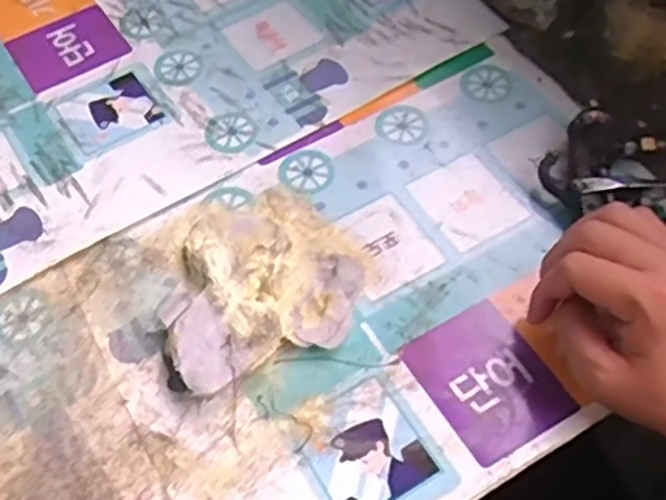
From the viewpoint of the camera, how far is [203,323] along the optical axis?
0.44 metres

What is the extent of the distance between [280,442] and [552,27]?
374 mm

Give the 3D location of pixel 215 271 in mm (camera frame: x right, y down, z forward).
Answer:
(-75, 14, 464)

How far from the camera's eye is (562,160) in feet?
1.64

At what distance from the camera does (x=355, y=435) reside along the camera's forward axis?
41.9 centimetres

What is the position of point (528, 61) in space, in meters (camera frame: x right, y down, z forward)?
(0.148, -0.143, 0.563)

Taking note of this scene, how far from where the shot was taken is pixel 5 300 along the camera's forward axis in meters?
0.47

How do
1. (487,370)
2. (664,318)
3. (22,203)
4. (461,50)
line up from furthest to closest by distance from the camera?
(461,50) → (22,203) → (487,370) → (664,318)

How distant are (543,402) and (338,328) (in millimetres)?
126

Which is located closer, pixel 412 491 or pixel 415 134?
pixel 412 491

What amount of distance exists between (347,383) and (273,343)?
0.05 metres

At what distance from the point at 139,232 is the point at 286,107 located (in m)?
0.15

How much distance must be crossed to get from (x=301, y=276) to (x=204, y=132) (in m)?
0.15

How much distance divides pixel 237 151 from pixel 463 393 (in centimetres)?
23.6

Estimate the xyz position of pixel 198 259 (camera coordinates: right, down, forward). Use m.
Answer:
(-0.087, 0.006, 0.471)

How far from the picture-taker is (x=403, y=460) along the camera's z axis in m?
0.41

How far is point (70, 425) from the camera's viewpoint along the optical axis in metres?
0.43

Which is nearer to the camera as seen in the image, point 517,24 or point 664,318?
point 664,318

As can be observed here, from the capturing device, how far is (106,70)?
57.8 centimetres

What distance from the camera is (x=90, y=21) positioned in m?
0.60

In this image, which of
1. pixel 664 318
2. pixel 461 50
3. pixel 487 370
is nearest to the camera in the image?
pixel 664 318

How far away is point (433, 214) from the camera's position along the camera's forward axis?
50.2 cm
